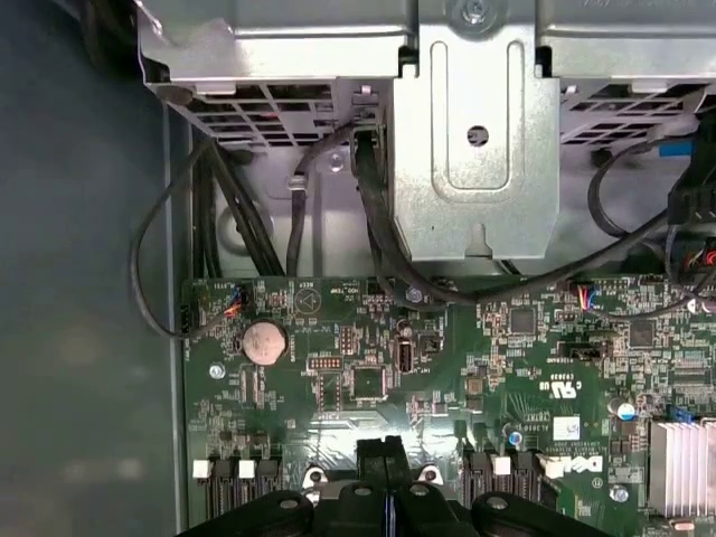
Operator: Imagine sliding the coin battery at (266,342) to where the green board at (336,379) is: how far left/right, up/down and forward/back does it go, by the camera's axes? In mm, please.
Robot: 32 millimeters to the right; 19 millimeters down; 7 millimeters forward.
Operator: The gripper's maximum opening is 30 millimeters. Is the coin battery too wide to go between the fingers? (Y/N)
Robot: N.
